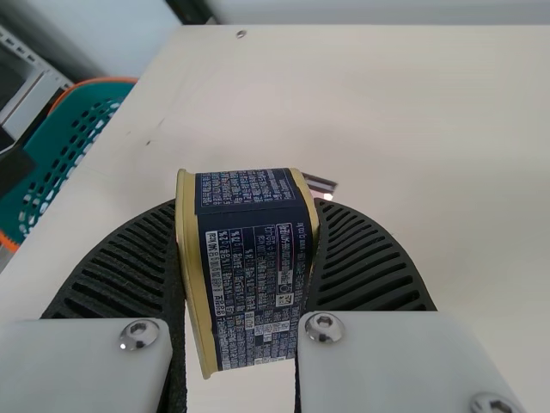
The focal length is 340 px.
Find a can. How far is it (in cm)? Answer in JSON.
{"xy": [247, 224], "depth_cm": 10.4}
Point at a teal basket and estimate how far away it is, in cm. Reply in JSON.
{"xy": [65, 135], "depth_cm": 76.5}
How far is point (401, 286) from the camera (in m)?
0.08
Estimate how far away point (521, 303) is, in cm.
21.7
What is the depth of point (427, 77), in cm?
32.1
